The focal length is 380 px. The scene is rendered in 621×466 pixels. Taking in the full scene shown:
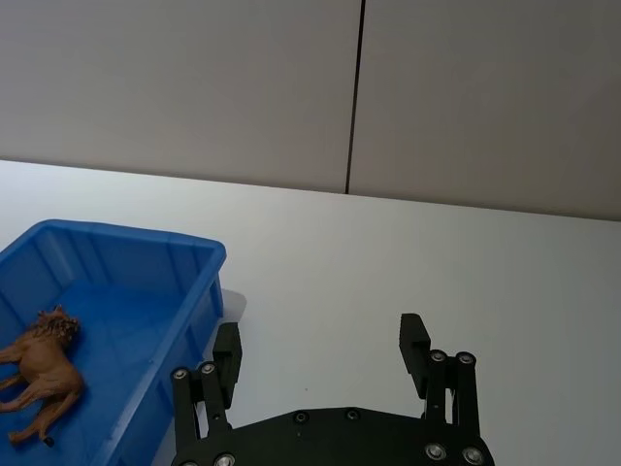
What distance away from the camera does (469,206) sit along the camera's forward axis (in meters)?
0.505

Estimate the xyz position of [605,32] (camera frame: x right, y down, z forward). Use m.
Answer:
(0.288, -0.195, 0.368)

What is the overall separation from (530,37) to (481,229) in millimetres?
208

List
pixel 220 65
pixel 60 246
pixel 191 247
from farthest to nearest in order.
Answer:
pixel 220 65
pixel 60 246
pixel 191 247

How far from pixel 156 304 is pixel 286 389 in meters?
0.149

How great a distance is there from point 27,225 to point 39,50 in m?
0.217

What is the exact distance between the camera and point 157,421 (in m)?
0.251

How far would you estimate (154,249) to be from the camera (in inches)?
13.07

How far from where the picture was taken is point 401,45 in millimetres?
404

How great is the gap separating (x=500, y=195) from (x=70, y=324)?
49.2 cm

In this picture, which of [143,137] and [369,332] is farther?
[143,137]

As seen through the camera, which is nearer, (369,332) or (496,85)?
(369,332)

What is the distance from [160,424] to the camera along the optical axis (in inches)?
10.13

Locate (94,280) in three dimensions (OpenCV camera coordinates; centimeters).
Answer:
(-20.9, 4.6, 37.1)

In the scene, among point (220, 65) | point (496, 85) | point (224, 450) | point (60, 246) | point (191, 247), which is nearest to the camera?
point (224, 450)

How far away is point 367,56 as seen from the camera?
16.38 inches

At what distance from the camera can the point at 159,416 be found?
0.253 meters

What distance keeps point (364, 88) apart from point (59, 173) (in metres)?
0.434

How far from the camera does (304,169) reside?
0.511 m

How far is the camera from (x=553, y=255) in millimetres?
424

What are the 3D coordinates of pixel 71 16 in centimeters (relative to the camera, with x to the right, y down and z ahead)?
(-27.4, -25.0, 43.7)

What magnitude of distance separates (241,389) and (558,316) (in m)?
0.298

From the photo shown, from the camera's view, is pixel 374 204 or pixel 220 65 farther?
pixel 374 204
